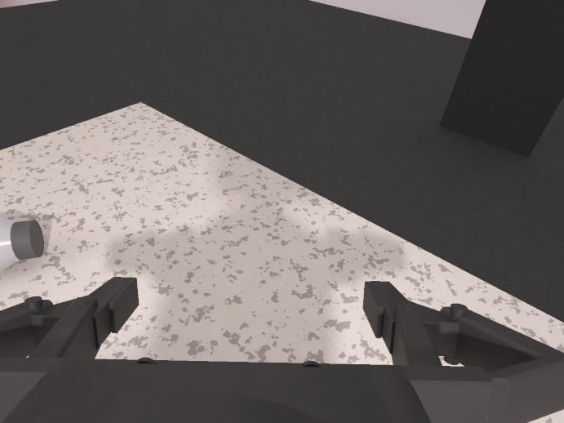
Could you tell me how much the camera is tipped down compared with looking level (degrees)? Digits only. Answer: 40
